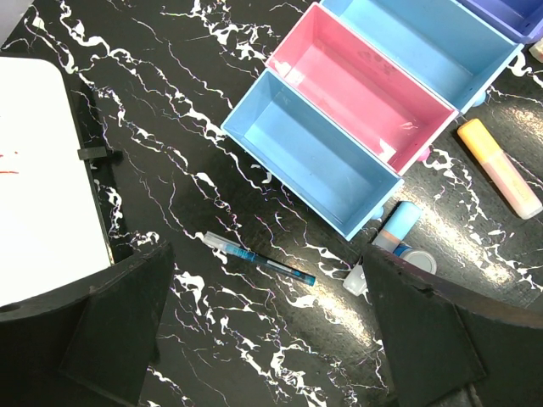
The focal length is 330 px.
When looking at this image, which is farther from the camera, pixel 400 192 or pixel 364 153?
pixel 400 192

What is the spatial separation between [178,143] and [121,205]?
11.0 cm

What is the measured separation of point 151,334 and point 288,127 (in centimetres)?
30.2

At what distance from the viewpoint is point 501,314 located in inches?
2.83

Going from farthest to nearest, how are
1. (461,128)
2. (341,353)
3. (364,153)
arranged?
1. (341,353)
2. (461,128)
3. (364,153)

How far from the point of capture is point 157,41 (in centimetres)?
41.1

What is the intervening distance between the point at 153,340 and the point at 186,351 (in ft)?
1.067

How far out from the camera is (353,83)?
14.53 inches

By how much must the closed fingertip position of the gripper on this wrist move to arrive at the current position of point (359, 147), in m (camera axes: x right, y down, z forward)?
(0.083, -0.074, 0.159)

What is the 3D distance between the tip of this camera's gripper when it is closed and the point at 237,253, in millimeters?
249

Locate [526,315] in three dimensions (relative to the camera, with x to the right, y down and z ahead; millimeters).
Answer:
(56, 24, 72)

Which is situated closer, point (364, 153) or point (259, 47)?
point (364, 153)

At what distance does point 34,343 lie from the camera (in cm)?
6.2

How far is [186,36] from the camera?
40.5 cm

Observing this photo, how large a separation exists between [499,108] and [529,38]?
8.8 centimetres

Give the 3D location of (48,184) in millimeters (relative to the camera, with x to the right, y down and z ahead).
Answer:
(-258, -26, 377)

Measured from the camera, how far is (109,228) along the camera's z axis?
0.427 m

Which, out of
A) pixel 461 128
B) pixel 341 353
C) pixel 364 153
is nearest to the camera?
pixel 364 153

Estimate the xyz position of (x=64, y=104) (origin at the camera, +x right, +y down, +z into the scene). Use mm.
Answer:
(-254, -125, 401)

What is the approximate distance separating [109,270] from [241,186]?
296mm

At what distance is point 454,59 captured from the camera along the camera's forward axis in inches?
13.84

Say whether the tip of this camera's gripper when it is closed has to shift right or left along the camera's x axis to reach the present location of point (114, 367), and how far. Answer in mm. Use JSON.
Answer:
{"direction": "left", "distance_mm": 43}

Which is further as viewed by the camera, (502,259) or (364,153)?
(502,259)

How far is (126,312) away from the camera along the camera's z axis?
0.331ft

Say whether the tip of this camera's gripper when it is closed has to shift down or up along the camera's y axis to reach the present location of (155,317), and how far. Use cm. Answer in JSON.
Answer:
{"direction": "down", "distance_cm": 2.3}

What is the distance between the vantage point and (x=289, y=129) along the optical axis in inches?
15.05

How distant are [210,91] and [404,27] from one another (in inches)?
9.08
